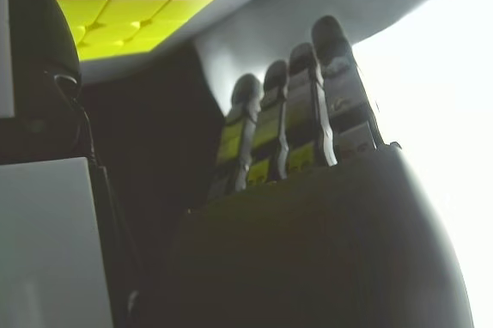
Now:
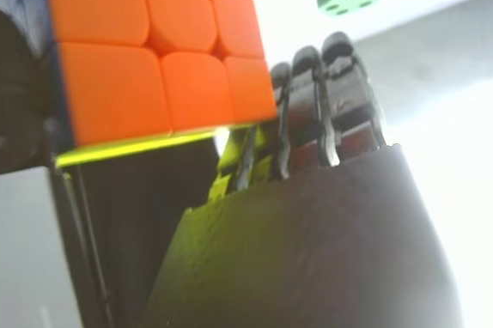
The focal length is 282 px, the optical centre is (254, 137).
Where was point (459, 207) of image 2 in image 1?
[427, 105]
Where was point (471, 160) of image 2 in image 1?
[437, 59]
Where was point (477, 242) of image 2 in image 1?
[445, 134]
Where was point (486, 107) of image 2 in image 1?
[449, 4]
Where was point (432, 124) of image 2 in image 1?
[399, 30]
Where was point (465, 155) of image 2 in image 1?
[431, 55]
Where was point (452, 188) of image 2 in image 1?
[420, 88]
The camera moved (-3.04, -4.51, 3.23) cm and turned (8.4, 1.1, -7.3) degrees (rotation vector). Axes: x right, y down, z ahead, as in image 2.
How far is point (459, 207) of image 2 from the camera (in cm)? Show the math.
Same point in image 1: (427, 105)
Lens distortion: small
Corrected for the turn = (427, 105) rotated by (-8.4, -1.1, 7.3) degrees = (420, 168)
Parallax in x = 420 − 459 = -39 px
Pixels from centre = 420 − 254 = 166 px
Depth = (focal length × move right − pixels from centre × move ahead) ÷ parallax = (282 × (-3.04) − 166 × 3.23) ÷ (-39) = (-857.28 − 536.18) ÷ (-39) = -1393.46 ÷ (-39) = 35.7 cm
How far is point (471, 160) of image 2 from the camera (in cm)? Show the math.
Same point in image 1: (437, 59)
Lens distortion: small
Corrected for the turn = (437, 59) rotated by (-8.4, -1.1, 7.3) degrees = (431, 125)
Parallax in x = 431 − 471 = -40 px
Pixels from centre = 431 − 254 = 177 px
Depth = (focal length × move right − pixels from centre × move ahead) ÷ parallax = (282 × (-3.04) − 177 × 3.23) ÷ (-40) = (-857.28 − 571.71) ÷ (-40) = -1428.99 ÷ (-40) = 35.7 cm
